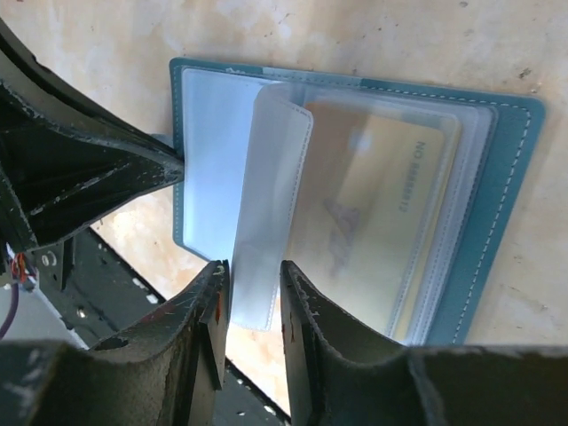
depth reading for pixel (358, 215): 15.9 centimeters.
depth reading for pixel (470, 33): 12.3 centimeters.
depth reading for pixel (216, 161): 18.6 centimeters.
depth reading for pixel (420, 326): 15.5 centimeters.
